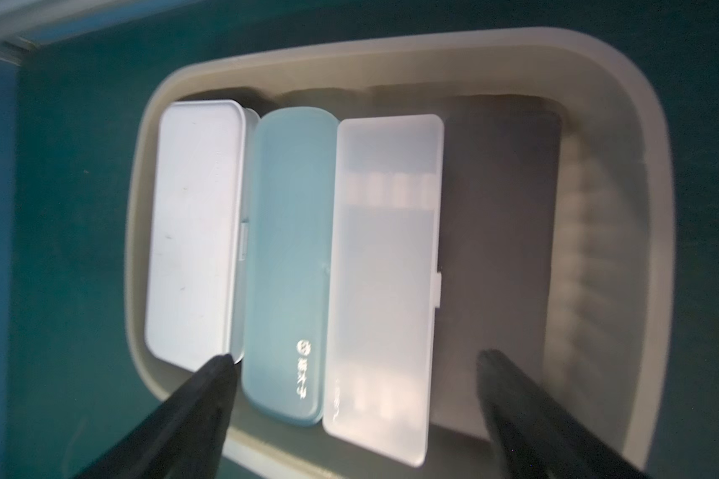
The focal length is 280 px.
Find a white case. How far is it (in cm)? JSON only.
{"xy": [196, 230], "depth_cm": 21.8}
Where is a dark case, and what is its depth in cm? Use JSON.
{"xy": [499, 238], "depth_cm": 17.3}
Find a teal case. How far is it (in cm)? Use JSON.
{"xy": [291, 238], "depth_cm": 20.3}
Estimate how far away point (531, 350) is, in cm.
16.5
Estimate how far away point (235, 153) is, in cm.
20.7
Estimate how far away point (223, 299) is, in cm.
20.9
